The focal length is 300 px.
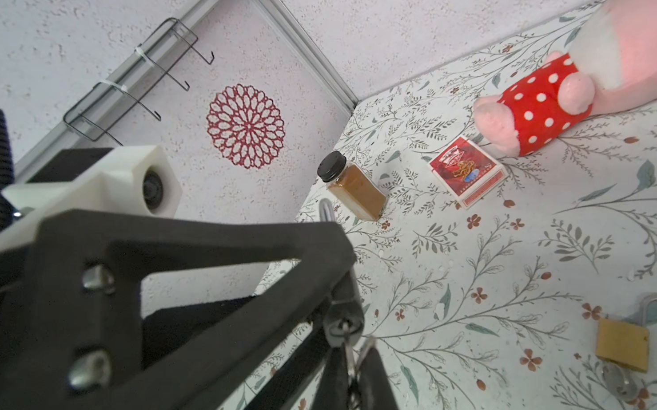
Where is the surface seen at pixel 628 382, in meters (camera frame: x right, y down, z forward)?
(0.183, 0.102, 0.168)

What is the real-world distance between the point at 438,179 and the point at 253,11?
569 millimetres

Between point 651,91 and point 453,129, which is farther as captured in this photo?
point 453,129

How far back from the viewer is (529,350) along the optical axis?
217 millimetres

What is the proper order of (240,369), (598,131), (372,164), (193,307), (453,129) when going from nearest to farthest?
(240,369) → (193,307) → (598,131) → (453,129) → (372,164)

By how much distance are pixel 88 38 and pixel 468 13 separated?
632mm

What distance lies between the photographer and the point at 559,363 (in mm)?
201

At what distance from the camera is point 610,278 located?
203 mm

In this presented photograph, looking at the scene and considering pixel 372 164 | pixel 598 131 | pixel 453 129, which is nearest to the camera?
pixel 598 131

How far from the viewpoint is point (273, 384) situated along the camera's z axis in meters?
0.10

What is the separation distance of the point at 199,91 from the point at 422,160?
17.81 inches

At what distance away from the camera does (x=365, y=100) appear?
72.2 centimetres

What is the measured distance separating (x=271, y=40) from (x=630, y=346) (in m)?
0.75

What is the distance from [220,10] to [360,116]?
353 mm

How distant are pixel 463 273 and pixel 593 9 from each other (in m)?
0.38

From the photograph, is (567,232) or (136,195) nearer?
(136,195)

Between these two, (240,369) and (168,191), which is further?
(168,191)

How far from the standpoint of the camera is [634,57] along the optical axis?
20.5 centimetres

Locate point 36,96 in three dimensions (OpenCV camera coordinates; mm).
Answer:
(-426, -150, 475)

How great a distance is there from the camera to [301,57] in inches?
29.10

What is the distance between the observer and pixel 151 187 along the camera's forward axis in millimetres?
149

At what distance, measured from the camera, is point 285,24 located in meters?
0.68

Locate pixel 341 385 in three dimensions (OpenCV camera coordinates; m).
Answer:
(0.004, 0.043, 0.077)
